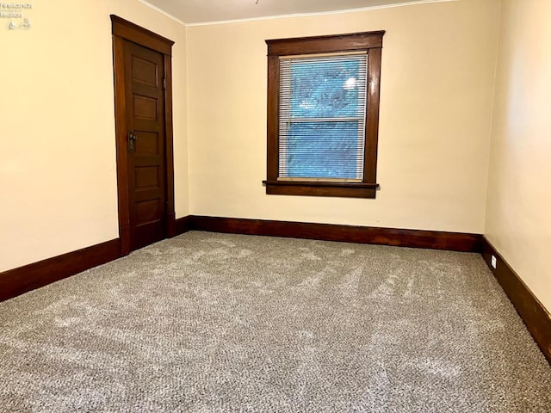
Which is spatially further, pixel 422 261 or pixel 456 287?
pixel 422 261

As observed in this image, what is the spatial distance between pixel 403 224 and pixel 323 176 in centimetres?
103

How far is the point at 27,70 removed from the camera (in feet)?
8.89

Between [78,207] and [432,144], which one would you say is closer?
[78,207]

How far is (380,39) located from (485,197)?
77.4 inches

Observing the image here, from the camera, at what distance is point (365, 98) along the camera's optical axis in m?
4.14

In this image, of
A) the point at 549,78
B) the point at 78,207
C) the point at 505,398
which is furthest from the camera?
the point at 78,207

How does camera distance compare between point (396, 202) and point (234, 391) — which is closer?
point (234, 391)

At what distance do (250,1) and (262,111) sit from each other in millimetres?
1157

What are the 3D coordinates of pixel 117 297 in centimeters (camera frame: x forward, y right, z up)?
(269, -111, -64)

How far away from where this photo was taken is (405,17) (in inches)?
155

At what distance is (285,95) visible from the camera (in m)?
4.41

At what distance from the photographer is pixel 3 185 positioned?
2594 mm

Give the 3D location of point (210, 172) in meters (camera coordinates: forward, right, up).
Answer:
(4.84, -0.82, 0.43)

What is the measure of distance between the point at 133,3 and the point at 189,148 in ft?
5.64

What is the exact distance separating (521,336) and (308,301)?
1.25 m

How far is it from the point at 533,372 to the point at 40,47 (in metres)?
3.64

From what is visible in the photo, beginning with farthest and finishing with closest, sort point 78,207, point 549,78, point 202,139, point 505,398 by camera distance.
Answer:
point 202,139 → point 78,207 → point 549,78 → point 505,398

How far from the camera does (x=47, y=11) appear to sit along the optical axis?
2832 millimetres

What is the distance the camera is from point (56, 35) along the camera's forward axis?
9.59 ft

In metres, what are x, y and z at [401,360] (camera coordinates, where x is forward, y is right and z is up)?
(1.88, 0.62, -0.76)

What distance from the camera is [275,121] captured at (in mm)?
4465

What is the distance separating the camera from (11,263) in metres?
2.68
